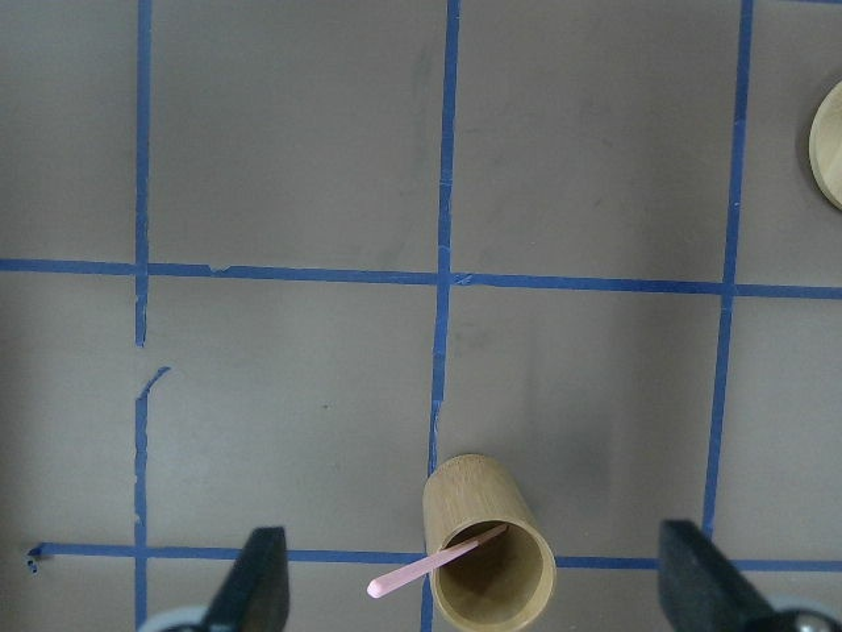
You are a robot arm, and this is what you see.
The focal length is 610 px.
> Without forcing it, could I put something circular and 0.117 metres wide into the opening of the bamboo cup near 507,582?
nope
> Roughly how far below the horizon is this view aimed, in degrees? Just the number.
85
